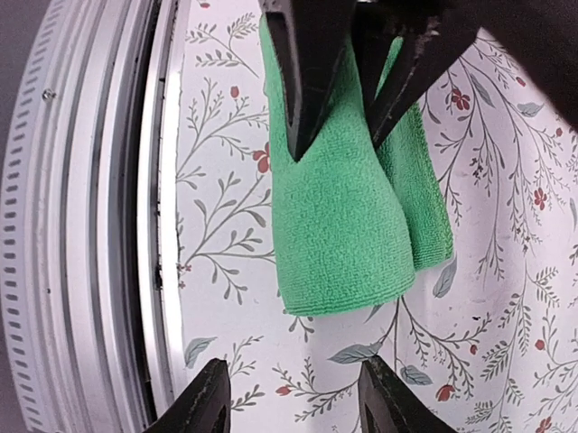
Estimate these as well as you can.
The lateral correction needed for the green towel at (x=346, y=227) is to the right.
The forward distance from the fingertips along the gripper's pointing direction to the green towel at (x=346, y=227) is 34 millimeters.
